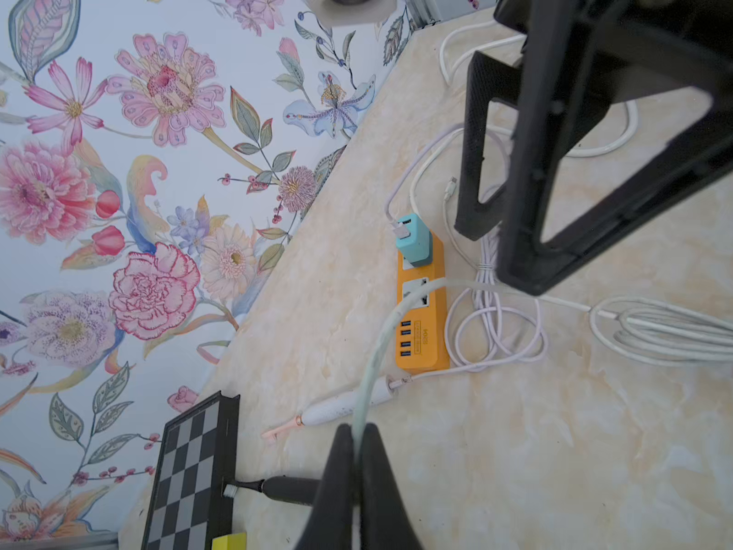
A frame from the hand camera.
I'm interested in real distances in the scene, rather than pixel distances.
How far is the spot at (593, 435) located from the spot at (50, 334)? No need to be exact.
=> roughly 67 cm
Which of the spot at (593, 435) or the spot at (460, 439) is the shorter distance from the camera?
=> Going with the spot at (593, 435).
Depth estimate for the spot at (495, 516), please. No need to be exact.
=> I'd say 26 cm.
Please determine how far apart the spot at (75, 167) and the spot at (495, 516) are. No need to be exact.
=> Close to 62 cm.
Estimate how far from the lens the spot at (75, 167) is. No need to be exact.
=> Estimated at 41 cm.
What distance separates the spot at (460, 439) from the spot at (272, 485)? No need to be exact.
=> roughly 24 cm
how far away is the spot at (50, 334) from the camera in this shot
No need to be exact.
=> About 44 cm.
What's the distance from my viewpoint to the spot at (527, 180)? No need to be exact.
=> Roughly 8 cm from the viewpoint.
